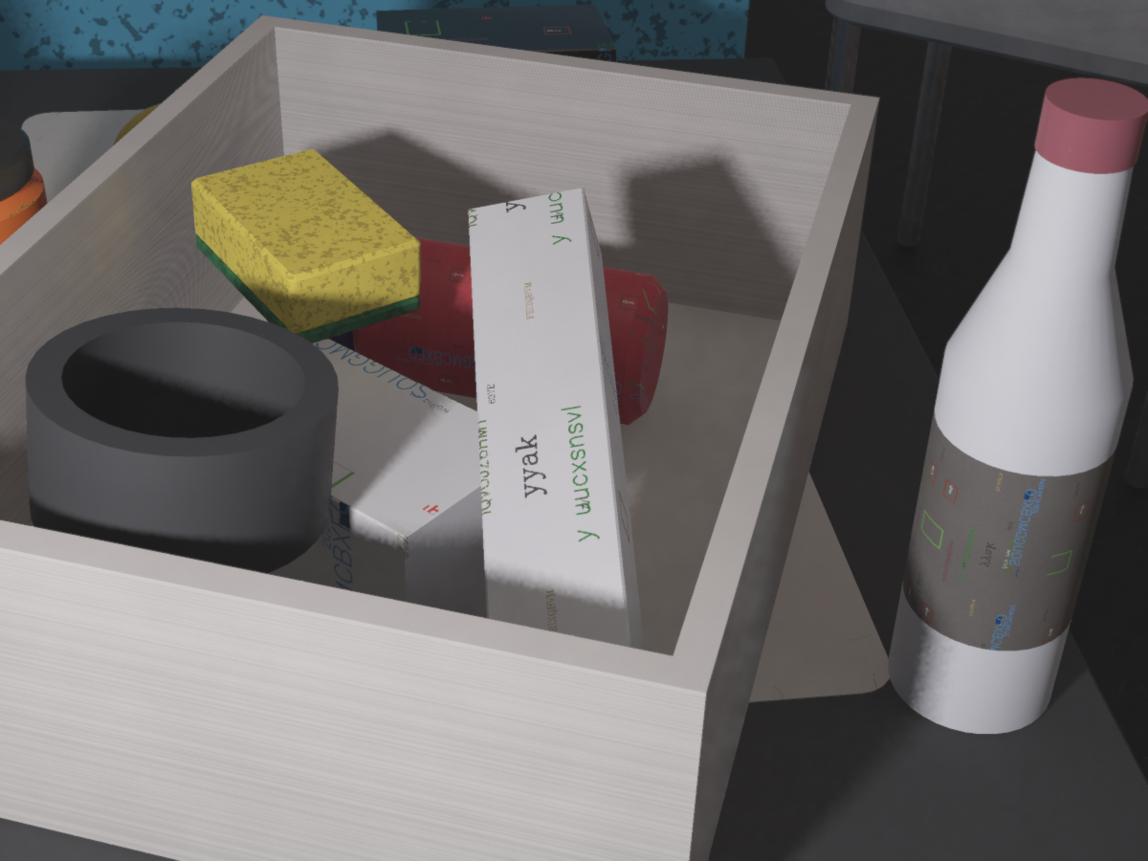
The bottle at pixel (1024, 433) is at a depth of 0.533 m.
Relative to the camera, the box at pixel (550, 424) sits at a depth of 0.567 m.
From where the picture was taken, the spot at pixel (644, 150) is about 0.799 m away.
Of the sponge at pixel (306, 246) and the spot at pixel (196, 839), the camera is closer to the spot at pixel (196, 839).
